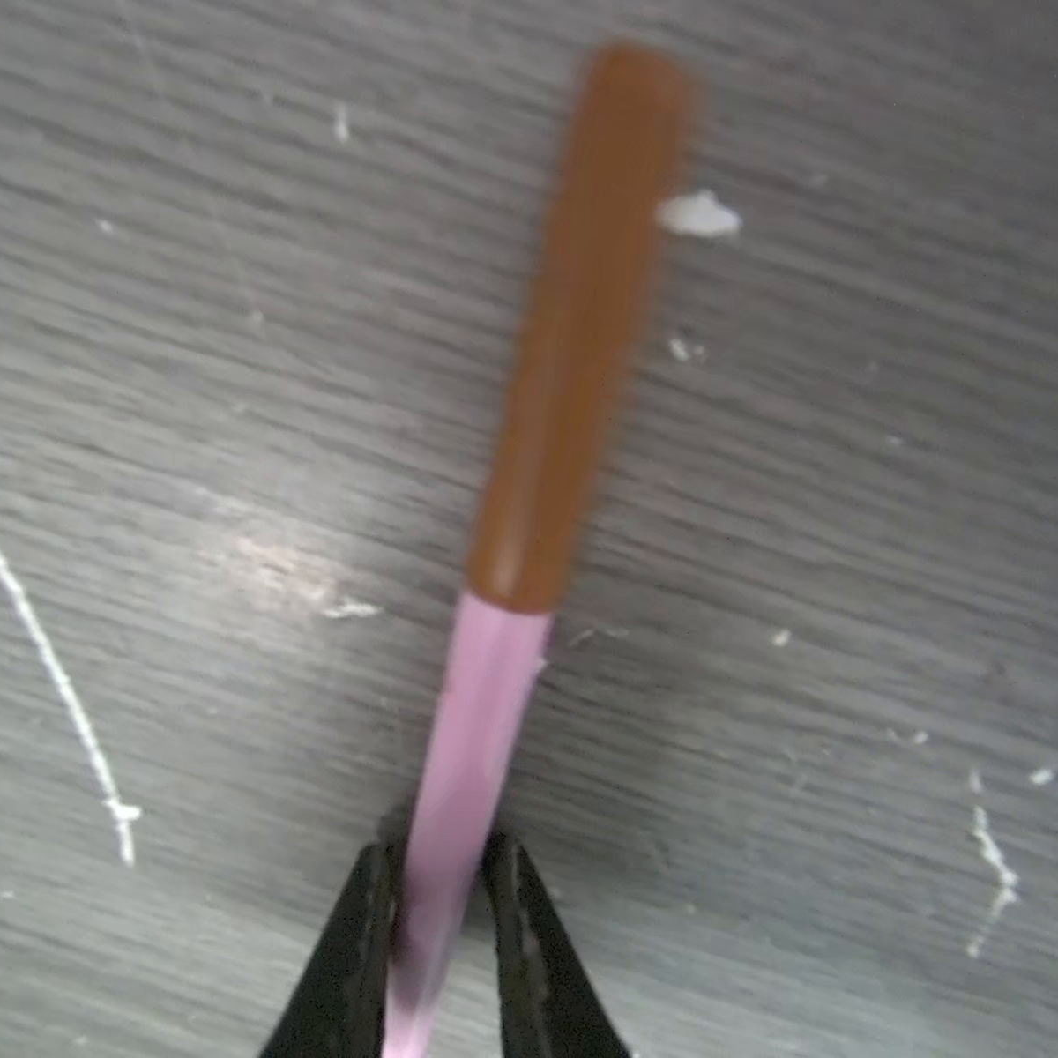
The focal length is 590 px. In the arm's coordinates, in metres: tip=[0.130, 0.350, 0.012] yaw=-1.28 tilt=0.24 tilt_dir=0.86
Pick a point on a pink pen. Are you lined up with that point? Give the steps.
Pink pen: pixel (458, 791)
Spot straight below the gripper: (441, 874)
Error right in the image ≈ 0.003 m
Error up in the image ≈ 0.018 m
Image right, in the arm's axes = (cos(yaw), sin(yaw)) = (cos(-1.28), sin(-1.28)) = (0.287, -0.958)
Image up, in the arm's axes = (-sin(yaw), cos(yaw)) = (0.958, 0.287)
Move = error right × image right + error up × image up = 0.003 × (0.287, -0.958) + 0.018 × (0.958, 0.287) = (0.018, 0.002) m
Goal = tip + move = (0.130, 0.350) + (0.018, 0.002) = (0.148, 0.352) m
Distance to move = √(0.018² + 0.002²) = 0.018 m
Lined up (within 0.02 m)? 0.018 < 0.02, so yes
